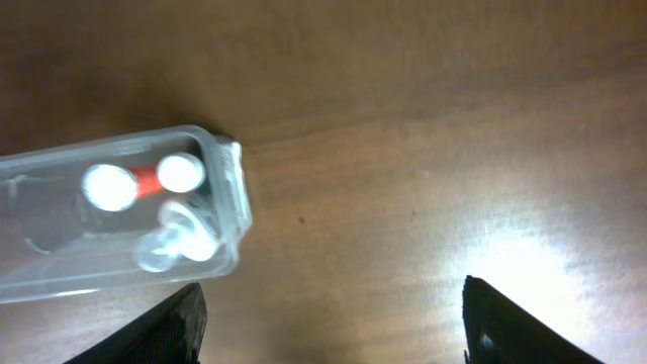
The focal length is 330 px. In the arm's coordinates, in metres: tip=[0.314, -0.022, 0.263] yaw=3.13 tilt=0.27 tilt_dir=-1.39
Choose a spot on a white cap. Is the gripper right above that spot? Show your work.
White cap: pixel (180, 167)
Where the gripper would land: (335, 172)
Offset right in the picture ≈ -0.120 m
Offset up in the picture ≈ 0.018 m
Picture right, in the arm's axes = (cos(yaw), sin(yaw)) = (cos(3.13), sin(3.13)) = (-1.000, 0.012)
Picture up, in the arm's axes = (-sin(yaw), cos(yaw)) = (-0.012, -1.000)
Move = offset right · picture right + offset up · picture up = -0.120 · (-1.000, 0.012) + 0.018 · (-0.012, -1.000) = (0.120, -0.019) m
Target = tip + move = (0.314, -0.022) + (0.120, -0.019) = (0.434, -0.041) m
Length of the move = √(0.120² + (-0.019)²) = 0.121 m
Lined up (within 0.02 m)? 0.121 ≥ 0.02, so no
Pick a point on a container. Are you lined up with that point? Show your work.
Container: pixel (71, 243)
Where the gripper would land: (335, 172)
Offset right in the picture ≈ -0.328 m
Offset up in the picture ≈ -0.094 m
Picture right, in the arm's axes = (cos(yaw), sin(yaw)) = (cos(3.13), sin(3.13)) = (-1.000, 0.012)
Picture up, in the arm's axes = (-sin(yaw), cos(yaw)) = (-0.012, -1.000)
Move = offset right · picture right + offset up · picture up = -0.328 · (-1.000, 0.012) + (-0.094) · (-0.012, -1.000) = (0.329, 0.090) m
Target = tip + move = (0.314, -0.022) + (0.329, 0.090) = (0.643, 0.068) m
Length of the move = √(0.329² + 0.090²) = 0.341 m
Lined up (within 0.02 m)? 0.341 ≥ 0.02, so no
